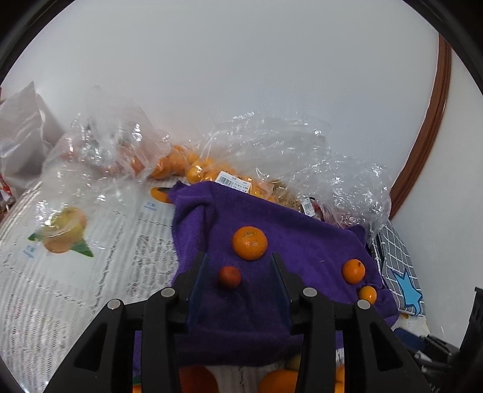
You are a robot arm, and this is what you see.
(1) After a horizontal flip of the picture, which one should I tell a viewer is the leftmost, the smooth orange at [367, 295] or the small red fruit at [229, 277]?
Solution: the smooth orange
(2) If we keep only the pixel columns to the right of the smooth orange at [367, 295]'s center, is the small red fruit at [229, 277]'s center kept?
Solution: no
